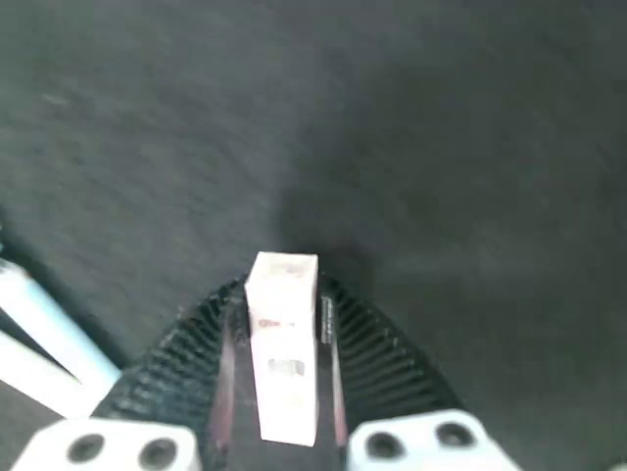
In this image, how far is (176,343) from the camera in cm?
10.0

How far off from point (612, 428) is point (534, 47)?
0.138m

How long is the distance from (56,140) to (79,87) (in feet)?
0.056

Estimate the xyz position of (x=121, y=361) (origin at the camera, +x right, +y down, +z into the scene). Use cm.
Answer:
(-6.5, 4.6, 15.6)

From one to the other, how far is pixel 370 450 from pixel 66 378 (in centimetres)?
12.5

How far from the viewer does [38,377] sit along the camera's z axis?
15.3 cm

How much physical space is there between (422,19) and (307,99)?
32 mm

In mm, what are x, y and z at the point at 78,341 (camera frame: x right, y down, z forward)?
(-75, 36, 146)

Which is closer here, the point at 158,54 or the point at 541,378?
the point at 158,54

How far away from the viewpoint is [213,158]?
0.121 meters

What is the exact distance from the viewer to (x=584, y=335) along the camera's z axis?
14.1 cm

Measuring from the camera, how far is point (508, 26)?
10.3cm

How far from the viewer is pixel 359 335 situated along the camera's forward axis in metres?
0.106

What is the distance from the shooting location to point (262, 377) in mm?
129

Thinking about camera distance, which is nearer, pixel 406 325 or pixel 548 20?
pixel 548 20

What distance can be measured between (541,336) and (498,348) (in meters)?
0.014

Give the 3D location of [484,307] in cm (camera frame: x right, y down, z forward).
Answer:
(5.5, 2.4, 13.8)

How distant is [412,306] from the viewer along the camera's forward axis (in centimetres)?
13.9

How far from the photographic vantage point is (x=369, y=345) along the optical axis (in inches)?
4.02

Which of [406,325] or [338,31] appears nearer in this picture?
[338,31]
